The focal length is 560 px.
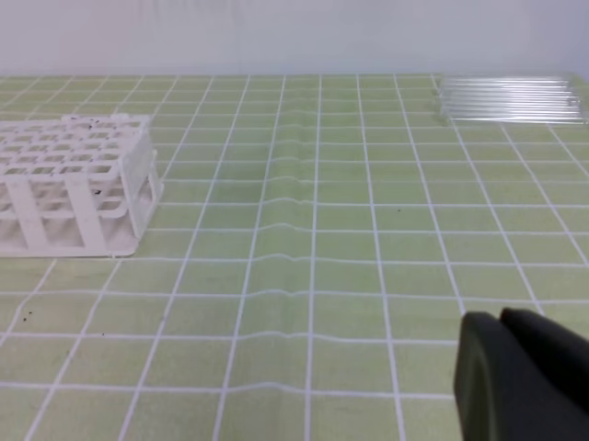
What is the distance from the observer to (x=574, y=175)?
49.1cm

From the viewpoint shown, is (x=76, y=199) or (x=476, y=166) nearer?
(x=76, y=199)

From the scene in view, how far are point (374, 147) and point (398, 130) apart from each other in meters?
0.050

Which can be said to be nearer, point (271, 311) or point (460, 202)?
point (271, 311)

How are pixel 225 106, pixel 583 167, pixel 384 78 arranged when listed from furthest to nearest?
pixel 384 78, pixel 225 106, pixel 583 167

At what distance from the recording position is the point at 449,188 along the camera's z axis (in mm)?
477

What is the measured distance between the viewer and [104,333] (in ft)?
1.127

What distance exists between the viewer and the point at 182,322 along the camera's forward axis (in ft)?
1.146

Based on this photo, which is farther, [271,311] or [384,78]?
[384,78]

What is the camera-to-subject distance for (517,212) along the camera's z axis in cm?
44.3

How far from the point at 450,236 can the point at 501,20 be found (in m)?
0.405

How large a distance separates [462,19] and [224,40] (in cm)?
29.9

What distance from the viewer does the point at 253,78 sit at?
2.402 ft

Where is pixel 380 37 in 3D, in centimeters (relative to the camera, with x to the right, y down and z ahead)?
(12.1, -25.2, 71.2)

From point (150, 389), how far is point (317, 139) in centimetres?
33.8

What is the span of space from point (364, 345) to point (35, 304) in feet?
0.703

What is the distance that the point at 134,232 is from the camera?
1.358 ft

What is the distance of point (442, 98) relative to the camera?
648 millimetres

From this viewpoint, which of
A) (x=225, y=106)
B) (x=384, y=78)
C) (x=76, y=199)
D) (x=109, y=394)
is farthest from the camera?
(x=384, y=78)

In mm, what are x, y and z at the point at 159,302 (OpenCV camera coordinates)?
(-82, 44, 365)

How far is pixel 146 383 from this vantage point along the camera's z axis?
310 millimetres

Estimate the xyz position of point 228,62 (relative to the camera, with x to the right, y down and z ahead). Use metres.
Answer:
(-0.075, -0.230, 0.743)

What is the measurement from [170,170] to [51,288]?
177 mm
